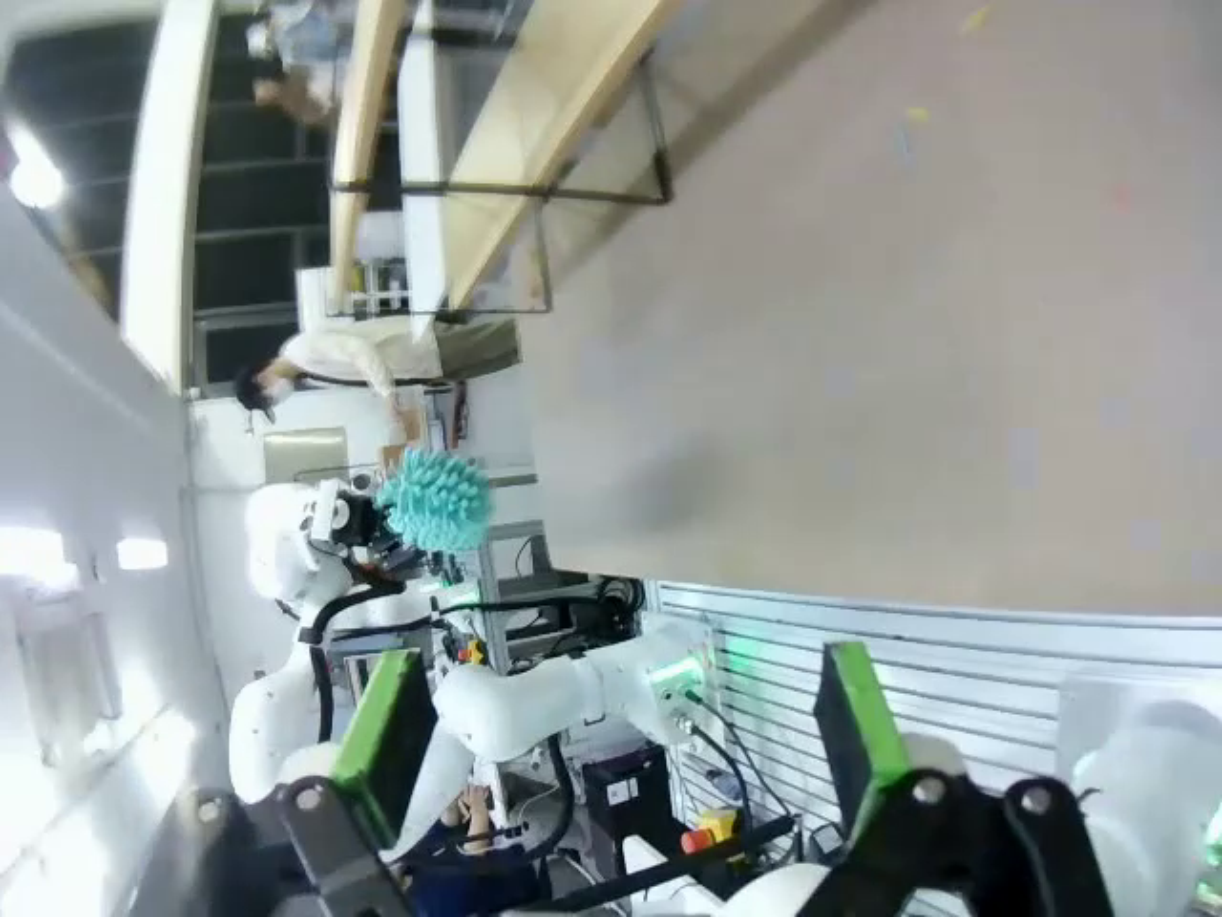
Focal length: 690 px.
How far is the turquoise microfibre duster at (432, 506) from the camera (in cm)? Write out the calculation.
True span: about 10.6 cm
Opposite edges: (419, 548), (450, 455)
Apparent span = sqrt((450 - 419)^2 + (548 - 455)^2) = 98 px
Distance = focal length * true span / apparent span = 690 * 10.6 / 98 = 74.6 cm
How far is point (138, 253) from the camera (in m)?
4.204
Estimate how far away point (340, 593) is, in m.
0.954
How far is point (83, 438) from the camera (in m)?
2.829
